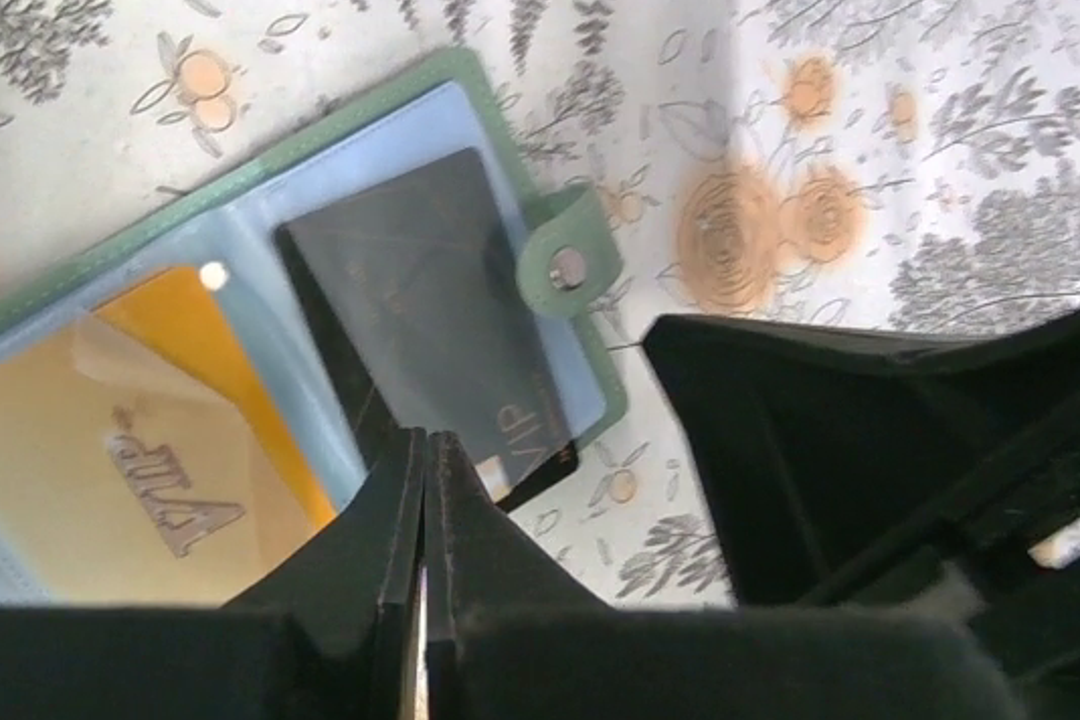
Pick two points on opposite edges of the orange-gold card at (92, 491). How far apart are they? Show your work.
Actual size: about 4.8 cm
Edge pixels: (13, 552), (222, 395)
Size in pixels = sqrt((222 - 13)^2 + (552 - 395)^2) = 261 px
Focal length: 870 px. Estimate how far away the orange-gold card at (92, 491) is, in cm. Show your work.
Distance = focal length * actual size / size in pixels = 870 * 4.8 / 261 = 16.0 cm
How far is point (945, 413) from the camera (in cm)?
14.7
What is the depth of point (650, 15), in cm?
23.2
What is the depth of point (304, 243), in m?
0.181
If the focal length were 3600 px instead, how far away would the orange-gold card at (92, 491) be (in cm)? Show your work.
Distance = focal length * actual size / size in pixels = 3600 * 4.8 / 261 = 66.2 cm
